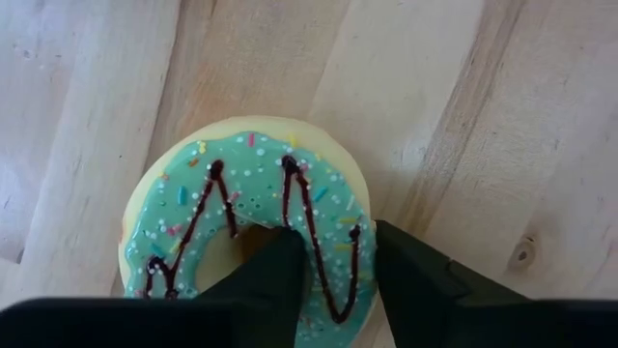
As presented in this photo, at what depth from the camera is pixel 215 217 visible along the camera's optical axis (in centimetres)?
8.7

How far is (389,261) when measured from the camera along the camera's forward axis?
0.09 meters

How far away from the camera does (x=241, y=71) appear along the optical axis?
0.357ft

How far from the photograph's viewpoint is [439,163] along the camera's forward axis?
108 mm

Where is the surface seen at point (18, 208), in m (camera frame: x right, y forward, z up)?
(-0.113, 0.120, -0.012)

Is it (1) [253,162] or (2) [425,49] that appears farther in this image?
(2) [425,49]

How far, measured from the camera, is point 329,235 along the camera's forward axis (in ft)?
0.28

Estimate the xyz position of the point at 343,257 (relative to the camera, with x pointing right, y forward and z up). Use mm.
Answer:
(9, 87, -22)

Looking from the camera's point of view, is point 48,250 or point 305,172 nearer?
point 305,172

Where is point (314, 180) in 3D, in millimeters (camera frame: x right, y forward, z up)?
(1, 84, -1)

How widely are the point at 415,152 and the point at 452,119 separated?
16mm

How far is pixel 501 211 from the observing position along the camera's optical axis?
10.9 cm

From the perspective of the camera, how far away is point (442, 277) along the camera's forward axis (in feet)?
0.21

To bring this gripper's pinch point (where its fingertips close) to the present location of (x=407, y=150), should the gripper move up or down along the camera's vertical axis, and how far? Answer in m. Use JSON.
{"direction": "up", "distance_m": 0.028}

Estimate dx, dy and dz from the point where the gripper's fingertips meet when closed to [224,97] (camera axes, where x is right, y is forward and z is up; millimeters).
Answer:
(-41, 1, 47)

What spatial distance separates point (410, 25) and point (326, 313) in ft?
0.31

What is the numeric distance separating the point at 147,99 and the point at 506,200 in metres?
0.13

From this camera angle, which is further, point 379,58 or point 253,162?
point 379,58

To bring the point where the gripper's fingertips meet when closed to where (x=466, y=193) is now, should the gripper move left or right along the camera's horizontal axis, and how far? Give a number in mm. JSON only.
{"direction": "right", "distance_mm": 44}

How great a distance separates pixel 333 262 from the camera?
8.7 cm

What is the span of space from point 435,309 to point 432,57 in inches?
3.17

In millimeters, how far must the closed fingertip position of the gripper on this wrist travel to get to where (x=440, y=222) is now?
36

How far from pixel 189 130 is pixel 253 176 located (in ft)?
0.14

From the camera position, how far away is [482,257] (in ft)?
0.37
